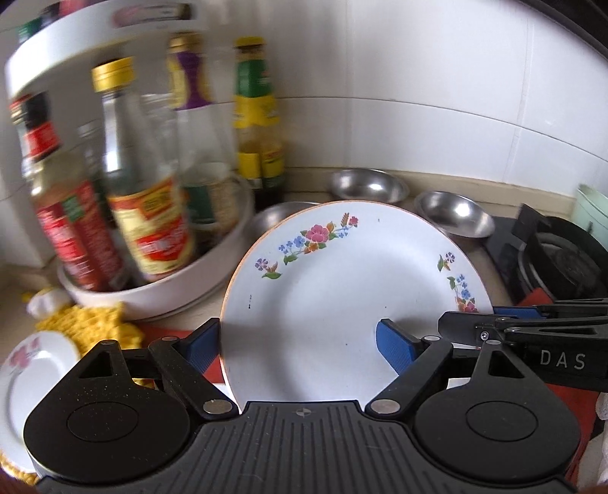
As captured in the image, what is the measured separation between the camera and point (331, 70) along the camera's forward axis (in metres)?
0.357

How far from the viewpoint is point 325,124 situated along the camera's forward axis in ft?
1.361

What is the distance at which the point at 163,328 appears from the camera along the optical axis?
27.1 centimetres

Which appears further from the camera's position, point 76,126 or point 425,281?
point 76,126

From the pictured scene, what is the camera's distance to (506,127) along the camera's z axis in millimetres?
367

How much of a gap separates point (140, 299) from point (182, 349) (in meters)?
0.186

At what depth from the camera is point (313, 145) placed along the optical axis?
1.440ft

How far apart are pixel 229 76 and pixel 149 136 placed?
0.257 metres

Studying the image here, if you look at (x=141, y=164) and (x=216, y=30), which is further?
(x=216, y=30)

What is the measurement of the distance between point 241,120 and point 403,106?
0.811 ft

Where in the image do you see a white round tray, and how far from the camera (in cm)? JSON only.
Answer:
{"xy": [213, 266], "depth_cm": 28.7}

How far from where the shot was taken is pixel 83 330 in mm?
234

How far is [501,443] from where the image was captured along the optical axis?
3.9 cm

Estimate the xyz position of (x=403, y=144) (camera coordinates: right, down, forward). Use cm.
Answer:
(16.5, -18.4, 42.2)

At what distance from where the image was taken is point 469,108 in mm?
363

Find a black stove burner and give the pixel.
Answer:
(562, 258)

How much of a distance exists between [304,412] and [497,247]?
41.4 cm

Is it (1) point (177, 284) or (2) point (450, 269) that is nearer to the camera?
(2) point (450, 269)

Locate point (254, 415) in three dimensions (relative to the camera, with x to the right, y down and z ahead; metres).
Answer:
(-0.011, 0.036, 0.058)
